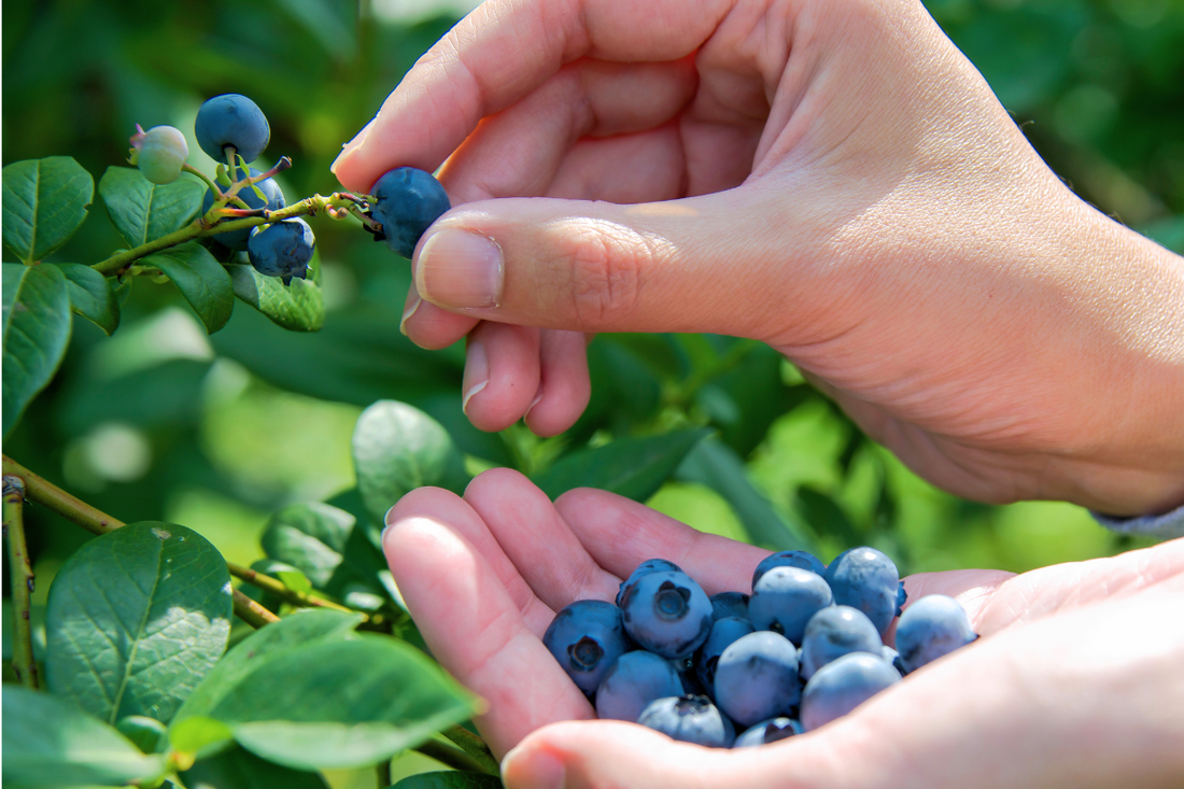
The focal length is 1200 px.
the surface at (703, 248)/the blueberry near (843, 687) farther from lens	surface at (703, 248)
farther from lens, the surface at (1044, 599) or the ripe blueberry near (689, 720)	surface at (1044, 599)
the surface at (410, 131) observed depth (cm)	28.1
